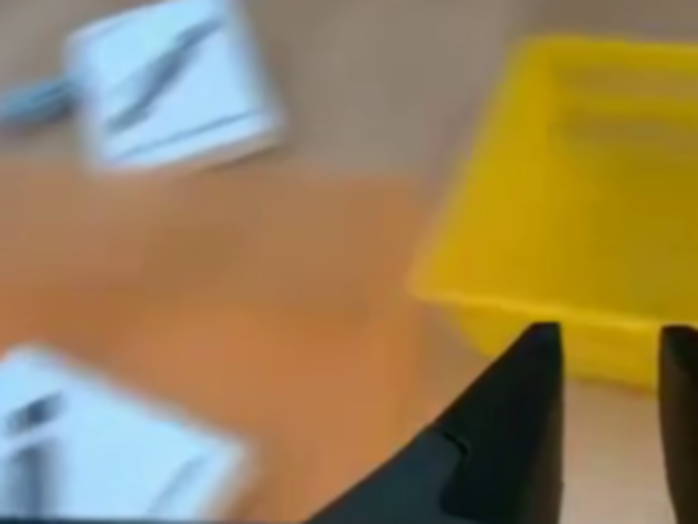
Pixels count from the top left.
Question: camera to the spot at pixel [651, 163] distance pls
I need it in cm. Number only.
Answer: 35.9

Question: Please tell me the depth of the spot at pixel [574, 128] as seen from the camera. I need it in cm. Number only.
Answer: 36.7

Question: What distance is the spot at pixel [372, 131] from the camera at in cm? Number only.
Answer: 42.2

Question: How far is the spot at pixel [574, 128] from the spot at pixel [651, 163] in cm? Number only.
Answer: 4.0

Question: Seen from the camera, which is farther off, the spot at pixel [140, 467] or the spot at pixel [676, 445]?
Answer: spot at pixel [140, 467]

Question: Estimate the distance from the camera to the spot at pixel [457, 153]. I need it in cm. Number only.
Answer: 39.7

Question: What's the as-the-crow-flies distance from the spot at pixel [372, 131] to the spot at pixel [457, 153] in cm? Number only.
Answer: 5.0

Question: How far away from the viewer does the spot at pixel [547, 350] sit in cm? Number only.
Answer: 9.4

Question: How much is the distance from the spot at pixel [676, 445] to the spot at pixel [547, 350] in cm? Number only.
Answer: 1.8

